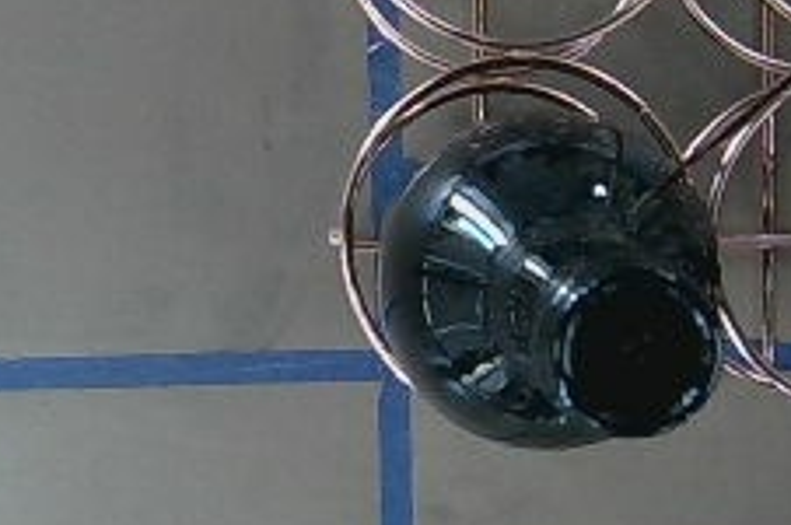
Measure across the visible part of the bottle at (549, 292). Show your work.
True span: about 7.0 cm
Opposite edges: (549, 113), (549, 446)
Span in the image = 446 - 113 = 333 px
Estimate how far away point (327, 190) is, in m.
0.493
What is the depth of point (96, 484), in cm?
49.9
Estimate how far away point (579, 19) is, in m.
0.489
